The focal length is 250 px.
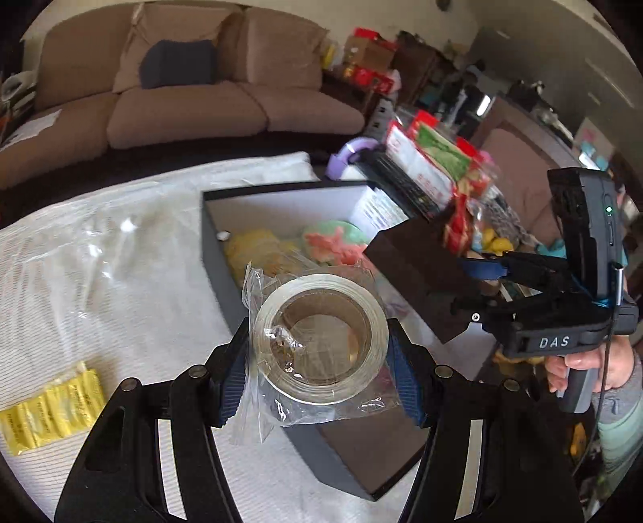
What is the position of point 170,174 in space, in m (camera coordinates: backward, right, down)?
(-0.382, -0.278, -0.159)

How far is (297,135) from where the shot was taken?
1.027 meters

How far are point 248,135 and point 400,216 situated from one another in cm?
77.1

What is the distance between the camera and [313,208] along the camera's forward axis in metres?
0.375

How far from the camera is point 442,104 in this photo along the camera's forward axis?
220.6 centimetres

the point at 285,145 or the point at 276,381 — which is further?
the point at 285,145

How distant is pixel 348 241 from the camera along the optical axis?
1.375ft

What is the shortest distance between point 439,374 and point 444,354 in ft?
1.063

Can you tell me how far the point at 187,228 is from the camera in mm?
344

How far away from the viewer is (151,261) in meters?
0.287

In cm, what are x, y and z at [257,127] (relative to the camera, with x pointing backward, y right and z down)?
(-86.9, -24.8, -52.6)

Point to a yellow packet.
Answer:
(52, 406)

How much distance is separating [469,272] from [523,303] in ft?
0.272

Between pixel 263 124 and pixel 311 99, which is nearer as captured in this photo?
pixel 263 124

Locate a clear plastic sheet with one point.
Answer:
(100,241)

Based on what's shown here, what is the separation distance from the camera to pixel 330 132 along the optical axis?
3.706 feet

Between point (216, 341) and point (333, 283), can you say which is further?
point (216, 341)

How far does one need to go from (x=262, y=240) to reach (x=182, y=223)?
156 mm

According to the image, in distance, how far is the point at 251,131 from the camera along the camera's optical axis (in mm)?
862
